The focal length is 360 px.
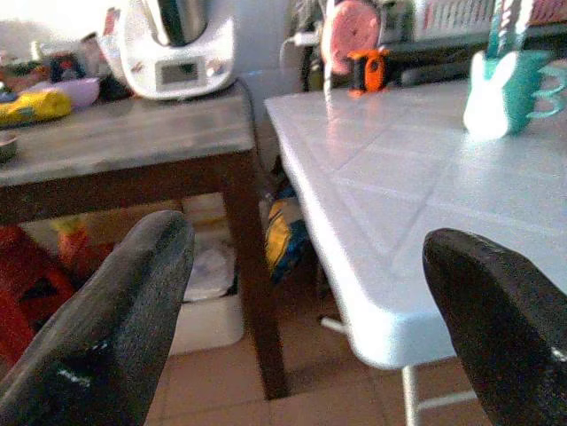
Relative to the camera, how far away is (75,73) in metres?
1.016

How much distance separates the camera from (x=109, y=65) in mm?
1019

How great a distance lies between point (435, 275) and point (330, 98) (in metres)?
0.709

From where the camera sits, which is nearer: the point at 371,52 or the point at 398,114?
the point at 398,114

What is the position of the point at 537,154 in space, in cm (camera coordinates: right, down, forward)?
(27.4, -6.3, 39.0)

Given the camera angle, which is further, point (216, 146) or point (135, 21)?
point (135, 21)

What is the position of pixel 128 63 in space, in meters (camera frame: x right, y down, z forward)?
(-0.384, -0.361, 0.868)

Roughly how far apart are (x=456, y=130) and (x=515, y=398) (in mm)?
482

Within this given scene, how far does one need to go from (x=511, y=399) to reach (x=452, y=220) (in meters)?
0.245

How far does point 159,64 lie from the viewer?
86.6 centimetres

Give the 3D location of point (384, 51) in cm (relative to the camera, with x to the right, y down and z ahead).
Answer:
(20.1, -33.1, 73.8)

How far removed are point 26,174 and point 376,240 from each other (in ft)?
1.739

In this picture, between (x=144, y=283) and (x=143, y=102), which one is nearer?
(x=144, y=283)

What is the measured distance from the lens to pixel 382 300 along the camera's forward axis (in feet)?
0.719

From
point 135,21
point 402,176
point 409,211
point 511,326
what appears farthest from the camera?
point 135,21

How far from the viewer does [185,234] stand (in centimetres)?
9.5

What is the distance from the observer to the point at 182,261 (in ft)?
0.303

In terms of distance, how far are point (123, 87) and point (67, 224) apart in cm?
46.1

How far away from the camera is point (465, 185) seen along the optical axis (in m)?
0.343

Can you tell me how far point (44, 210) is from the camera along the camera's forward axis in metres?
0.575

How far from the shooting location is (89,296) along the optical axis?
0.210ft

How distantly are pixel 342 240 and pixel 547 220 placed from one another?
161mm

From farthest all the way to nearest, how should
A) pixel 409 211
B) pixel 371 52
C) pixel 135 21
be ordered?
1. pixel 135 21
2. pixel 371 52
3. pixel 409 211
